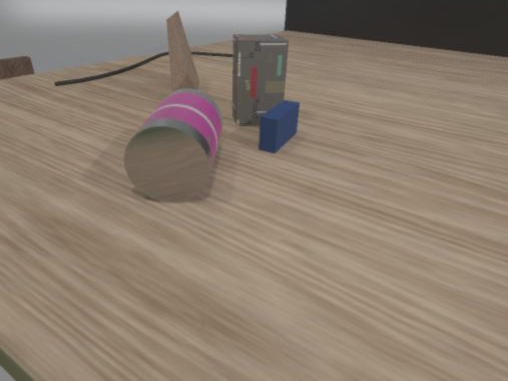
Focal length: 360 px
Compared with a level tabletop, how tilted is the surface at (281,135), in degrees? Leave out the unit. 90
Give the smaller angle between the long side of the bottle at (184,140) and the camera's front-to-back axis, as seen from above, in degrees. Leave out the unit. 0
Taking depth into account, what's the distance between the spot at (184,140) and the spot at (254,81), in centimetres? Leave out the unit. 17.1
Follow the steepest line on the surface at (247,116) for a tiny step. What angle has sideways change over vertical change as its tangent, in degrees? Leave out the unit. 0
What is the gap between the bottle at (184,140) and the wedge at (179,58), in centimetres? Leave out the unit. 9.5
